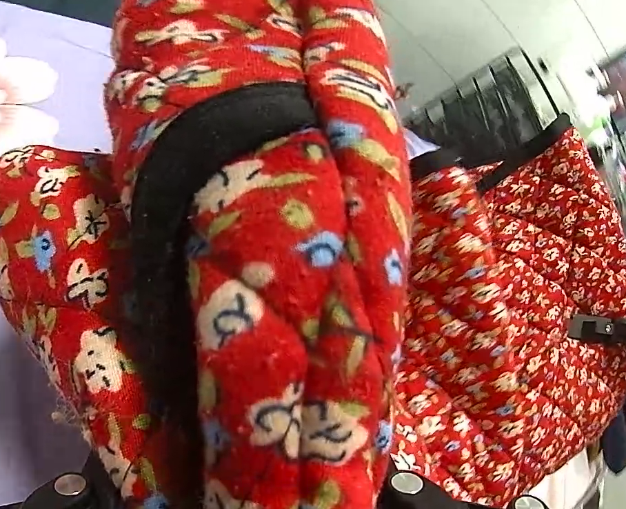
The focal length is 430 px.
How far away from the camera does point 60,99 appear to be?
31.6 centimetres

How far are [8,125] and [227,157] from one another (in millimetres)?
328

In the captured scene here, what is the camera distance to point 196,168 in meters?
0.060

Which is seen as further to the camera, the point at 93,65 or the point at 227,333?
the point at 93,65

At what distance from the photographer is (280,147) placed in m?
0.063

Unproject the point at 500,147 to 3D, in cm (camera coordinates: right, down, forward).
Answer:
(52.6, -30.2, 107.4)

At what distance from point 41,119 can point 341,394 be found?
0.362 meters

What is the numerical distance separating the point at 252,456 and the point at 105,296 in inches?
1.61

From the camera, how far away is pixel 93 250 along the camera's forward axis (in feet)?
0.245

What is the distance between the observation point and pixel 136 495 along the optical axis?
0.063 meters

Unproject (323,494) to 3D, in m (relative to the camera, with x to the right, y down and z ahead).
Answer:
(0.003, 0.034, 0.054)

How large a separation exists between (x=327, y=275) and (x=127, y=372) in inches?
1.55

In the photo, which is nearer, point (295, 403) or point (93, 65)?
point (295, 403)

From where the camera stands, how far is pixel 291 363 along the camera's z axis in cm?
5.6

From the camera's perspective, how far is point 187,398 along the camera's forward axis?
6.7cm

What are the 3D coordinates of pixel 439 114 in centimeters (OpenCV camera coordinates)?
(42.7, -46.3, 130.8)

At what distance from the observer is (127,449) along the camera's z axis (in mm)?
64

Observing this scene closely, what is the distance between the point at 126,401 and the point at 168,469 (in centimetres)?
1.4

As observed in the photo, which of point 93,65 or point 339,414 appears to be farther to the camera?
point 93,65

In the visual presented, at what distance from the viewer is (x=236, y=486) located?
0.054 metres

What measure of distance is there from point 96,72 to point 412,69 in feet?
4.295
